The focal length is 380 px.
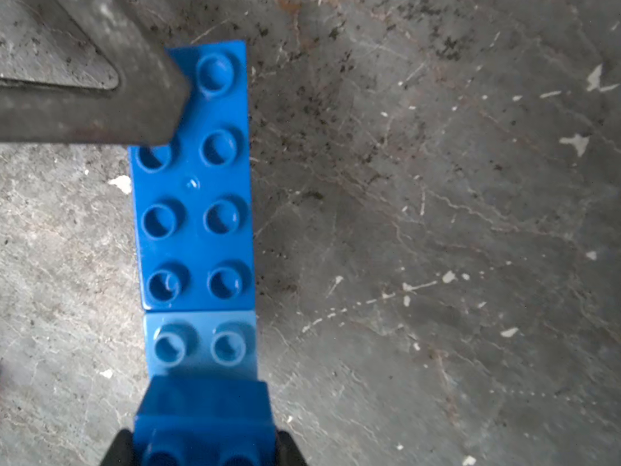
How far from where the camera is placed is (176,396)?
8.8cm

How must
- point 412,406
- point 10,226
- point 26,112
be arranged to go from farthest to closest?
point 412,406 > point 10,226 > point 26,112

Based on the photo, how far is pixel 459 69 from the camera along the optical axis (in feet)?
0.604

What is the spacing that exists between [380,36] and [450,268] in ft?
0.333

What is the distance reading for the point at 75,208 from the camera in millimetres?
160

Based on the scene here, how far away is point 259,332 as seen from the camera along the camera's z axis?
0.183 meters

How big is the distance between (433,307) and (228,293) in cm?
12.6

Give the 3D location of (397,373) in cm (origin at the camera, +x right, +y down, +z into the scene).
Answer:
(3.8, 6.3, 19.8)

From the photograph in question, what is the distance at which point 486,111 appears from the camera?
18.9 cm

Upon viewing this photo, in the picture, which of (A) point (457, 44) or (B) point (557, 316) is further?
(B) point (557, 316)

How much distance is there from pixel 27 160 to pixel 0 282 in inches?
2.36

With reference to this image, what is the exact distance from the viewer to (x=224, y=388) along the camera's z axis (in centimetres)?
9.4

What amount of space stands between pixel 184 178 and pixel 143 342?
0.384 feet

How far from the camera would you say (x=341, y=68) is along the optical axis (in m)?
0.175

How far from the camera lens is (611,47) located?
19.4 cm

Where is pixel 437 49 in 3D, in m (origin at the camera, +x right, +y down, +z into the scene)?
(0.051, -0.073, 0.181)

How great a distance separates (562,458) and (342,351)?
0.115m

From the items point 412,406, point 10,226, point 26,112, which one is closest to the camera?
point 26,112

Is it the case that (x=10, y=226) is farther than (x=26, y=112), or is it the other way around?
(x=10, y=226)

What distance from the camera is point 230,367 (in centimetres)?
10.0

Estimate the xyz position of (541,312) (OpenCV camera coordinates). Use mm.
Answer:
(100, 34, 206)

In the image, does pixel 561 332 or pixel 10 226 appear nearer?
pixel 10 226

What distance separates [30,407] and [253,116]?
0.180 m
